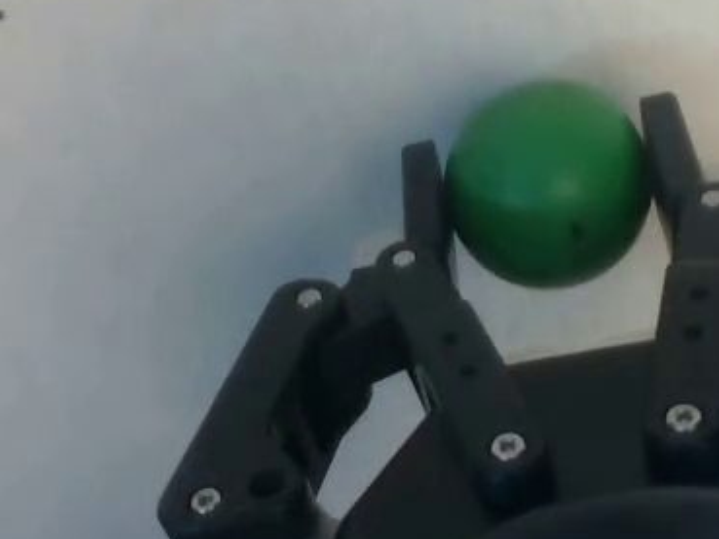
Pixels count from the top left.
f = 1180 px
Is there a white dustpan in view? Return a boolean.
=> False
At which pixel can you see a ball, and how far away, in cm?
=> (546, 181), 21 centimetres
